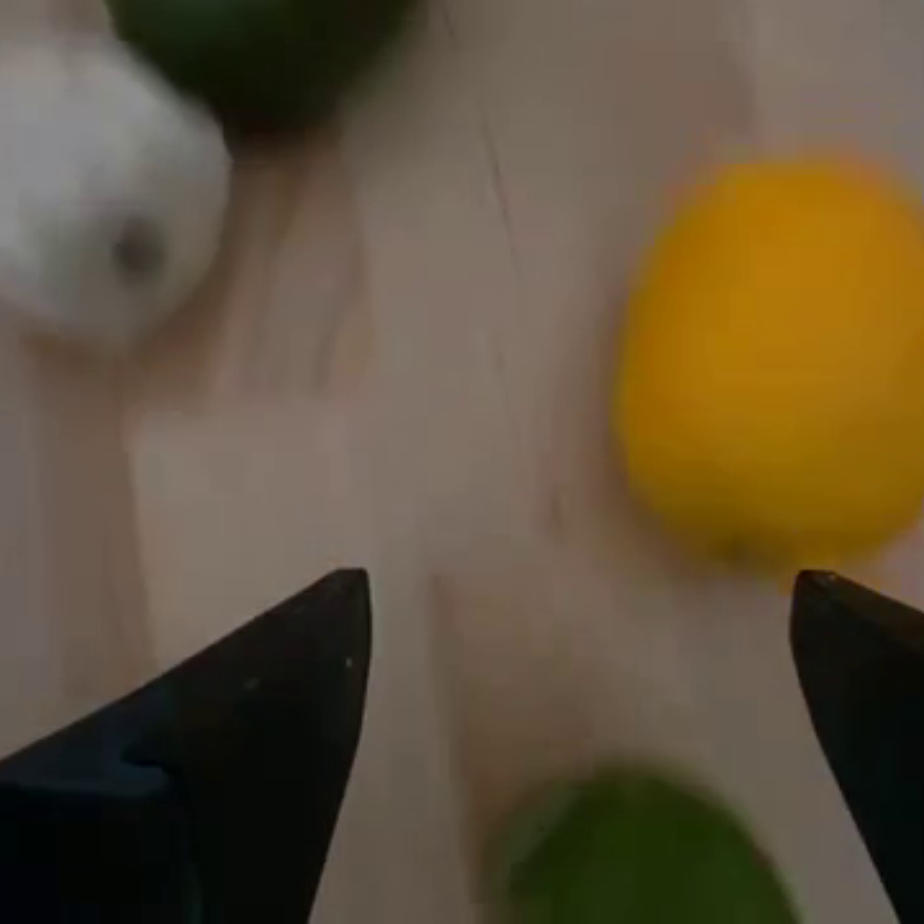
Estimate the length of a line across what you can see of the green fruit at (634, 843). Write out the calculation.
Physical size ≈ 4.4 cm
Opposite edges: (504, 843), (755, 843)
Size in pixels = 755 - 504 = 251 px
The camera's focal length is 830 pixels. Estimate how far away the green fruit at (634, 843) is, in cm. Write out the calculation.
Distance from the camera = focal length × physical size / size in pixels = 830 × 4.4 / 251 = 14.5 cm
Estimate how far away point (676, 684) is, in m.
0.153
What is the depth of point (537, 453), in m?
0.158
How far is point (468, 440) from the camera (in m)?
0.156
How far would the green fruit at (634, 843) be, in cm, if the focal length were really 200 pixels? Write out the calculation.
Distance from the camera = focal length × physical size / size in pixels = 200 × 4.4 / 251 = 3.5 cm
